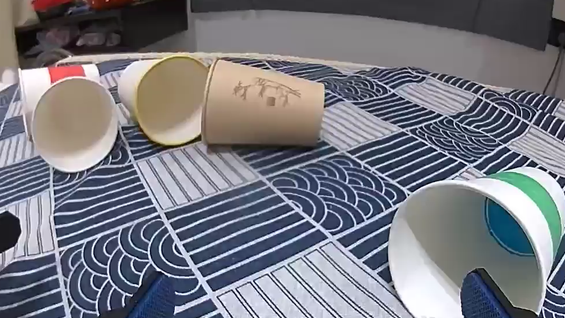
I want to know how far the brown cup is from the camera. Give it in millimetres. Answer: Roughly 245 mm.
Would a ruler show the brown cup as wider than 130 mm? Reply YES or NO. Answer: NO.
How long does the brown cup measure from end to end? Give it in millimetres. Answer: Roughly 85 mm.
